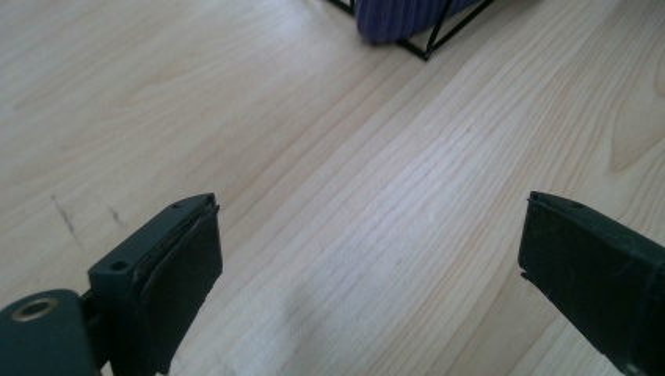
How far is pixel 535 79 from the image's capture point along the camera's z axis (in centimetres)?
18.8

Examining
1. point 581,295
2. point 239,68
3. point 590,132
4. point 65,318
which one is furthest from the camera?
point 239,68

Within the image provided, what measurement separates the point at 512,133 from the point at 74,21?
12.07 inches

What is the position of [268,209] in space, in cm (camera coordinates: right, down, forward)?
(-3.2, 1.0, 17.0)

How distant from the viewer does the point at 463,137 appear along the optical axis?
0.579ft

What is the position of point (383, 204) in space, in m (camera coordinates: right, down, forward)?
(0.024, 0.008, 0.165)

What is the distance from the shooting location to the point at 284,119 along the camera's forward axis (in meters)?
0.192

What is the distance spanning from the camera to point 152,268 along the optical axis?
66 mm

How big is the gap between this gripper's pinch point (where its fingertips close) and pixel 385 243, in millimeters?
49

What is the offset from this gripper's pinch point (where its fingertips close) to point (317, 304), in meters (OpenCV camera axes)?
(-0.016, 0.043, 0.035)

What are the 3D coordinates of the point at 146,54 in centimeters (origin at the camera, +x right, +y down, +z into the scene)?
(-12.5, -9.0, 22.6)

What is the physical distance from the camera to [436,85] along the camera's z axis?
0.192m

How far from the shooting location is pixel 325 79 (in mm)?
202

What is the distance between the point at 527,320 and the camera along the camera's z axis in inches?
5.42

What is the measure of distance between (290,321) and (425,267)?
63 mm

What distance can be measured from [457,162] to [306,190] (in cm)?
7.7

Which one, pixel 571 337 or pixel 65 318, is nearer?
pixel 65 318

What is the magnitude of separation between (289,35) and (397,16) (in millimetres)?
71

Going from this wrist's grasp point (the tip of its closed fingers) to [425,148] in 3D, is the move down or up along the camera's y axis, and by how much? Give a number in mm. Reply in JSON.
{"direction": "up", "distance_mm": 28}

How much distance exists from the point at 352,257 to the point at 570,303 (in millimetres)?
89

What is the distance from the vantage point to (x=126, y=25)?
9.46 inches

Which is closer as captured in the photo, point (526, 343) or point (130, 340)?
point (130, 340)

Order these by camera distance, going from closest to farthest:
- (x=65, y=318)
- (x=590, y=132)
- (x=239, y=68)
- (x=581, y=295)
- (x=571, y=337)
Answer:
(x=65, y=318) < (x=581, y=295) < (x=571, y=337) < (x=590, y=132) < (x=239, y=68)

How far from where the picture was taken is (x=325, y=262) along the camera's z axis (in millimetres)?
155

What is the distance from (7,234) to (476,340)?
0.236 meters

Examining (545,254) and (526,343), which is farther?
(526,343)

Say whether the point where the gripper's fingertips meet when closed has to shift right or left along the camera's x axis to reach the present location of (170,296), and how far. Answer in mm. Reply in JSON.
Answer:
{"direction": "left", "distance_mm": 43}
